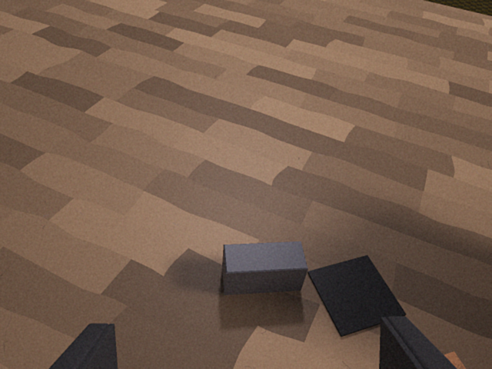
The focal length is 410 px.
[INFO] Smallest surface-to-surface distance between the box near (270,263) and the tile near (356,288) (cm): 0.9 cm
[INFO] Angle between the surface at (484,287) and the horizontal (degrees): 0°
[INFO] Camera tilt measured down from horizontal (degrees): 45°
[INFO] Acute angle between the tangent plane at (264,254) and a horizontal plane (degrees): 0°
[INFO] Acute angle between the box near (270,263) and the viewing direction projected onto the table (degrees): 79°
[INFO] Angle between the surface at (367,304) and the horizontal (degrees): 0°
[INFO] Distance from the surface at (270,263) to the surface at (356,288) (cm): 7.5 cm
